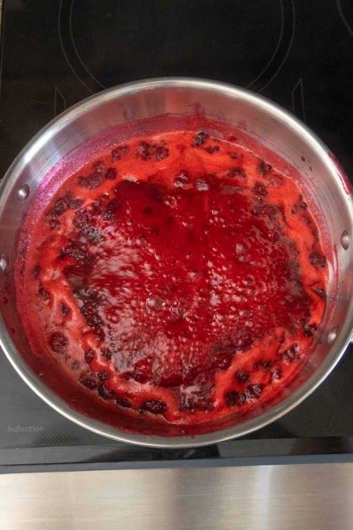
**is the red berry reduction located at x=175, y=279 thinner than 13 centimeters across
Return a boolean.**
False

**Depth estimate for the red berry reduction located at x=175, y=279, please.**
54.4 centimeters

